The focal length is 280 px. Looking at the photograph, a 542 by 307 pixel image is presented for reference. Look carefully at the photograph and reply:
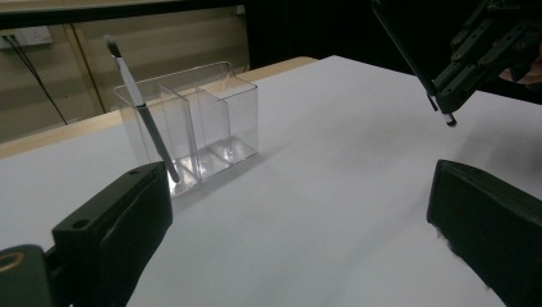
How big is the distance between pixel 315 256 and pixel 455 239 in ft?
0.52

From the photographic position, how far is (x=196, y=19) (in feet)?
5.13

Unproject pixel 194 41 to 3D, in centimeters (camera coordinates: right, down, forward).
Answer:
(-44.9, -65.6, 161.8)

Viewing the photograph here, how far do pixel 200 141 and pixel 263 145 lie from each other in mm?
107

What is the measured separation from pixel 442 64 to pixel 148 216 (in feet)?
3.72

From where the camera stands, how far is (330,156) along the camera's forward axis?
0.34 m

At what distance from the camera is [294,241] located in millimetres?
236

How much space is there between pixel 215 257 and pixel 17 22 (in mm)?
966

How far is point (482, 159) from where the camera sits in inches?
13.23

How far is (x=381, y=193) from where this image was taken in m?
0.29

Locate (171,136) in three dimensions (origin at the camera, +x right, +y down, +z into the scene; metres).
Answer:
(-0.088, -0.015, 0.245)

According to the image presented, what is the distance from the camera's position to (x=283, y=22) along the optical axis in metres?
1.46

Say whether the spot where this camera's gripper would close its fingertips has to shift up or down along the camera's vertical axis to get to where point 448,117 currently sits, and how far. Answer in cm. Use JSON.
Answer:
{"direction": "up", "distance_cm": 4.0}

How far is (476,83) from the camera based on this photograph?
23.3 cm

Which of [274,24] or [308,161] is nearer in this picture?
[308,161]

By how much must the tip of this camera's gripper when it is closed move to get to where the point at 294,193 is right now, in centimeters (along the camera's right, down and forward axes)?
(1.4, 3.4, 17.1)

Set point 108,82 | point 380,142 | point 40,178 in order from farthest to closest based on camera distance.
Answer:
point 108,82
point 380,142
point 40,178

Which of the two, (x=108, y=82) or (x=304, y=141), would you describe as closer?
(x=304, y=141)

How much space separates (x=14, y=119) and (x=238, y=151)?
130.0cm

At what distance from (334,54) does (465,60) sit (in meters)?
1.15

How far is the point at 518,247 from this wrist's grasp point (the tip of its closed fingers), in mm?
70

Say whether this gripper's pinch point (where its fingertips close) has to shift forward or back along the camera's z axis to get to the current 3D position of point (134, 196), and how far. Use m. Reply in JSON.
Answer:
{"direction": "back", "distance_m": 0.042}

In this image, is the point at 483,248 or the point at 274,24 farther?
the point at 274,24

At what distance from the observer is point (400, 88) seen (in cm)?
51.7

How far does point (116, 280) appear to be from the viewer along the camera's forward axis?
0.204 ft

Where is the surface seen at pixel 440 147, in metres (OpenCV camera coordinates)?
(0.219, -0.008, 0.358)

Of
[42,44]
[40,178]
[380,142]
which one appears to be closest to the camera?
[40,178]
